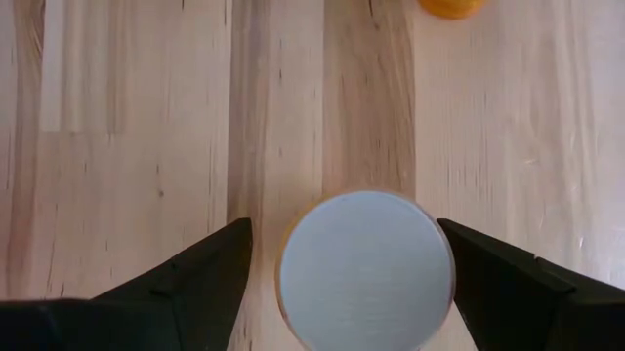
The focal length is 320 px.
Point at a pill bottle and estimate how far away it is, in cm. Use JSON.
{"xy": [366, 268], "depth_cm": 8.1}
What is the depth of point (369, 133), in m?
0.150
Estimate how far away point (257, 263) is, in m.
0.145
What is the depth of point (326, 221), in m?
0.081
